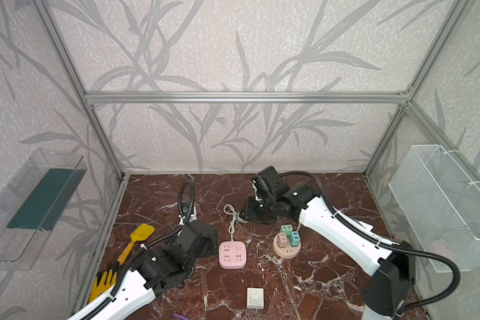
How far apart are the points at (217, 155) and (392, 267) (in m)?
0.893
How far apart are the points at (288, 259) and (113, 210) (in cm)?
76.2
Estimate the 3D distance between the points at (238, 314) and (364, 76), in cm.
93.7
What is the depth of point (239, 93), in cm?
97.5
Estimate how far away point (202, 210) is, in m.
1.107
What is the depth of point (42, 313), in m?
0.784
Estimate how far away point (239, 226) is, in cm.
105.5
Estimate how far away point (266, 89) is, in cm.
97.1
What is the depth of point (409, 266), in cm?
48.6
